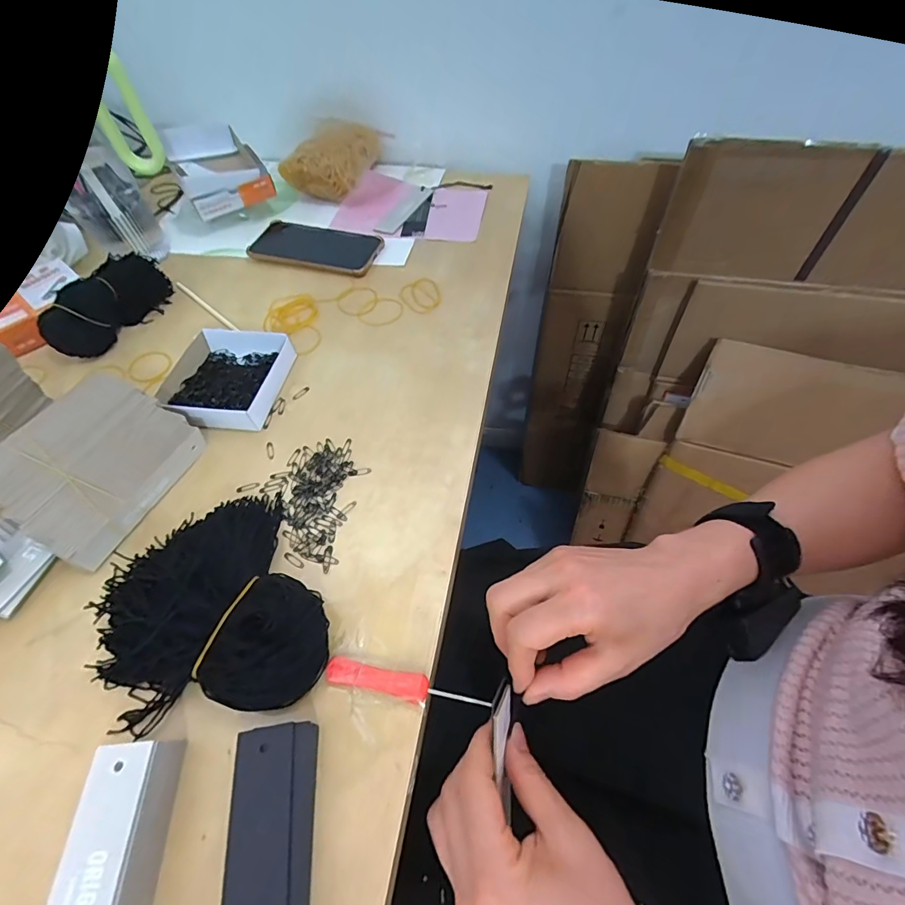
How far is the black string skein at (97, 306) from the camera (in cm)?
48.6
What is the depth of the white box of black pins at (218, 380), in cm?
42.2
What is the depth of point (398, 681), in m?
0.263
